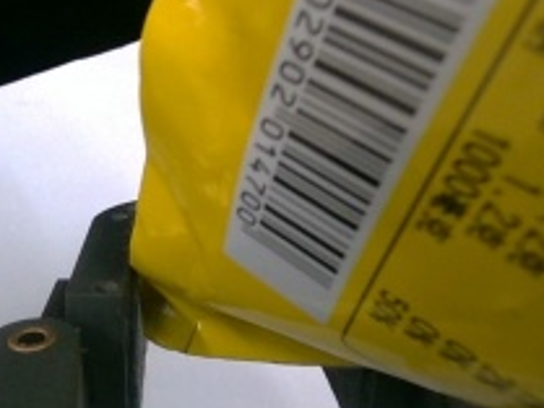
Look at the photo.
Depth reading at the point at <37, 380>? Give it in centimeters. Answer in JSON.
Answer: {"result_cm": 6.2}
How far back from the lens is the point at <272, 375>? Give it in centimeters. Answer in JSON.
Answer: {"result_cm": 22.4}
Depth of the point at <290, 268> from the viewer? Give it in centimeters. Answer in JSON.
Answer: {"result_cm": 6.6}
Checking: how far is the point at <217, 391> from the point at <97, 245>? Give it in centimeters. Answer in JSON.
Answer: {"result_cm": 14.5}
Is the point at <97, 245> or the point at <225, 48> the nearer one? Answer in JSON.
Answer: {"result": "point at <225, 48>"}
Please report the distance between the lens and the point at <243, 206>. Give it in centimeters. Answer in JSON.
Answer: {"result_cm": 6.6}
How far would I have to move to get from the point at <272, 375> to the point at <37, 380> in a straight line? Give it in centimeters. Answer in JSON.
Answer: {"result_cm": 17.1}
Need depth of the point at <217, 391> from the camera. Give it in centimeters. Answer in JSON.
Answer: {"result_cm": 21.8}
